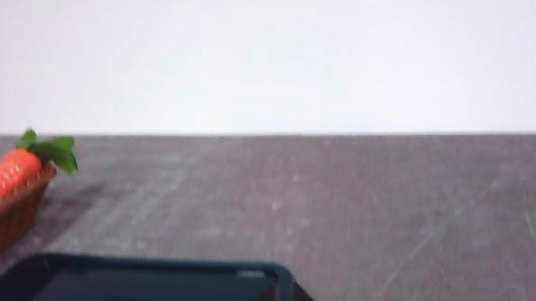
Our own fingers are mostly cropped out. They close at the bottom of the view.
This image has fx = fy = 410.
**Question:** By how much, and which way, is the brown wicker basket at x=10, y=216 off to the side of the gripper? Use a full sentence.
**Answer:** The arm's lateral step to align the jaws with the brown wicker basket at x=10, y=216 is 10.6 inches left.

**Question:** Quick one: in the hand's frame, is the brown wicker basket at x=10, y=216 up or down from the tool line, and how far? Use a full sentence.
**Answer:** The up/down offset of the brown wicker basket at x=10, y=216 from the tool axis, in gripper coordinates, is 3.6 inches down.

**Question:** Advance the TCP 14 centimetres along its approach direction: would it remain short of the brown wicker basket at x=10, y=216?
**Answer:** yes

